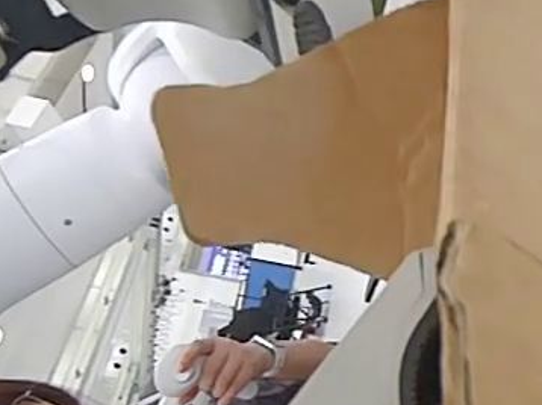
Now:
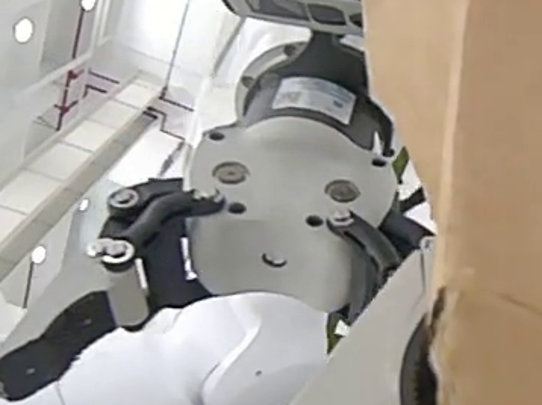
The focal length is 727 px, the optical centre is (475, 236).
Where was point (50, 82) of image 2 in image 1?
out of view
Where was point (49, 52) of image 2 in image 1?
out of view
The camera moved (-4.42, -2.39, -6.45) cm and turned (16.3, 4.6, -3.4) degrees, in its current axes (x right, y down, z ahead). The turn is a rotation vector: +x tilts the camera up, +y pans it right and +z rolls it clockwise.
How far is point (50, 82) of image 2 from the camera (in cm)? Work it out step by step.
In image 1: out of view, so can't triangulate
Depth by eye ≈ 675.1 cm
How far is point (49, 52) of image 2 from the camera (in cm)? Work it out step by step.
In image 1: out of view, so can't triangulate
Depth by eye ≈ 677.8 cm
